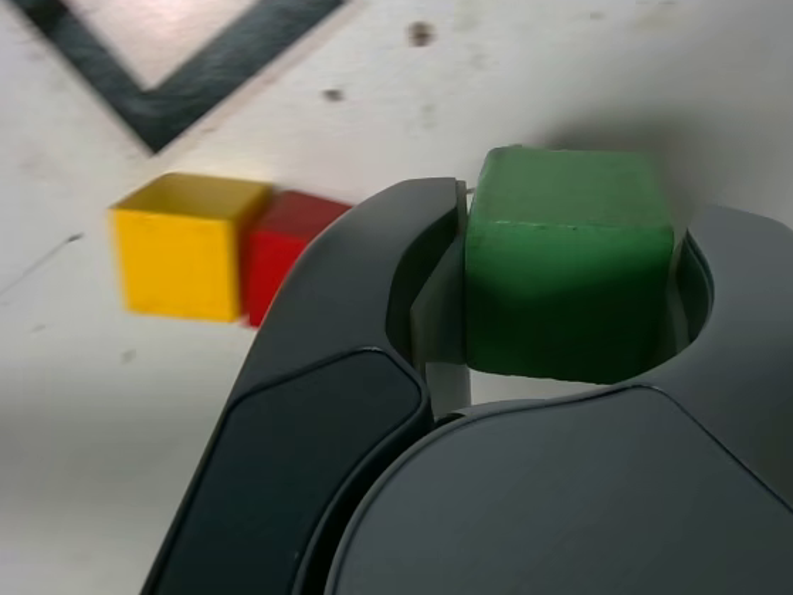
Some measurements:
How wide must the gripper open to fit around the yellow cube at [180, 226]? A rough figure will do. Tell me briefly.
About 4 cm.
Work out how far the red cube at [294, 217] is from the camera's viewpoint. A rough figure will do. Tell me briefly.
Looks like 20 cm.
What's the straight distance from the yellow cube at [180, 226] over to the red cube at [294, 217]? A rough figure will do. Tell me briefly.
Somewhere around 4 cm.
